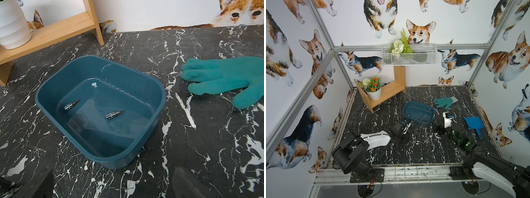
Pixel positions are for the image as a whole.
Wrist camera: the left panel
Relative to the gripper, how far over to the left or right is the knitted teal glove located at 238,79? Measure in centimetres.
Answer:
right: 23.3
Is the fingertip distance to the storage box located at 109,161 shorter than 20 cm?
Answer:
Yes.
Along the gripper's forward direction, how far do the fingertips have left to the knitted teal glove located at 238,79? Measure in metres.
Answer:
0.194
